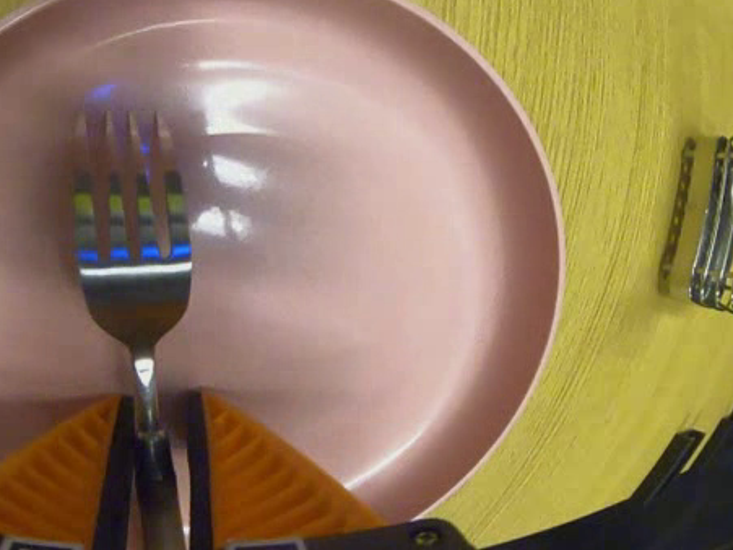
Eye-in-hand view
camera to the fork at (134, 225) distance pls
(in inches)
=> 4.3 in
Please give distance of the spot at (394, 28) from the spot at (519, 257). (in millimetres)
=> 91 mm
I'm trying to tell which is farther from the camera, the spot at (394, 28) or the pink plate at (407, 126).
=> the pink plate at (407, 126)
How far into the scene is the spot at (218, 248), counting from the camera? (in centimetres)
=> 14.2 cm
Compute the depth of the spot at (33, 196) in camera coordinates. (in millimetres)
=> 113 mm
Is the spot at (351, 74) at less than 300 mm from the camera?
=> yes
